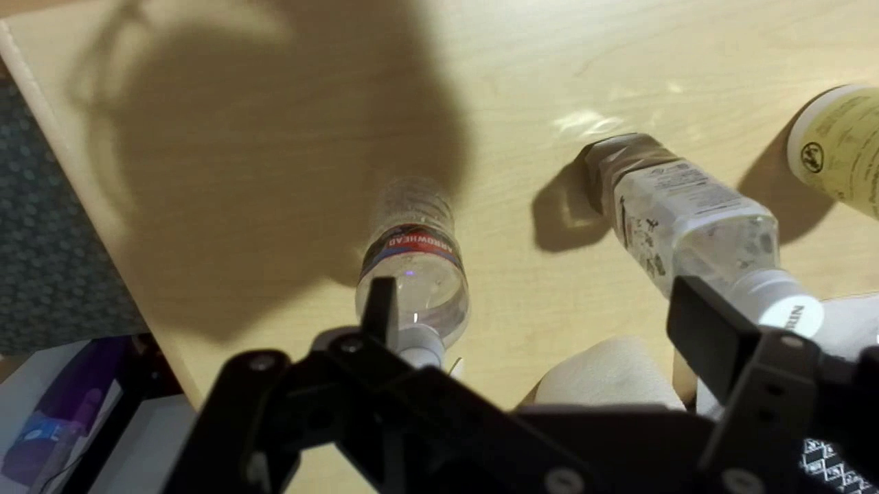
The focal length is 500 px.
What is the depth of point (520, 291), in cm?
46.0
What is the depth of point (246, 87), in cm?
36.9
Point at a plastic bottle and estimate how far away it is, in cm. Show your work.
Pixel: (413, 252)
Opposite edges: (364, 259), (466, 283)
Apparent span = √((466 − 364)² + (283 − 259)²) = 105 px
Real span ≈ 6.1 cm
Distance = focal length × real span / apparent span = 500 × 6.1 / 105 = 29.0 cm
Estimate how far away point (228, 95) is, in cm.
37.1
